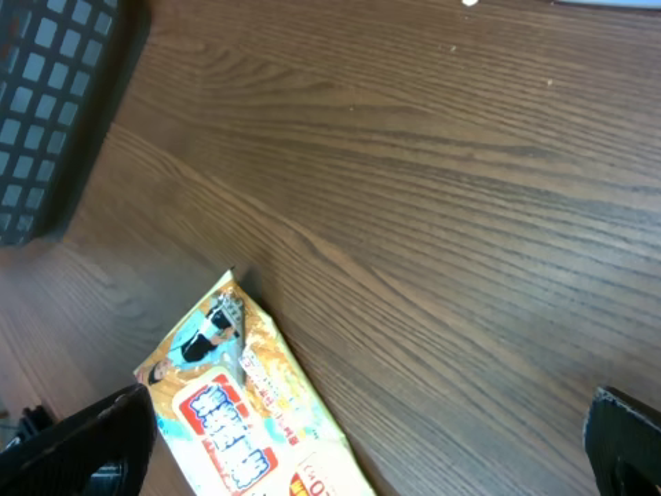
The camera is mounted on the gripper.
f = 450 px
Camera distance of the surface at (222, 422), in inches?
~13.7 in.
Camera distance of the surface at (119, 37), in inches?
~20.3 in.
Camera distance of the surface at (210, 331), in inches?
~14.2 in.
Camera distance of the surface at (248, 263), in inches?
~16.0 in.
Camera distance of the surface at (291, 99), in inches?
~15.6 in.
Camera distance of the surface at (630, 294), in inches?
~9.2 in.
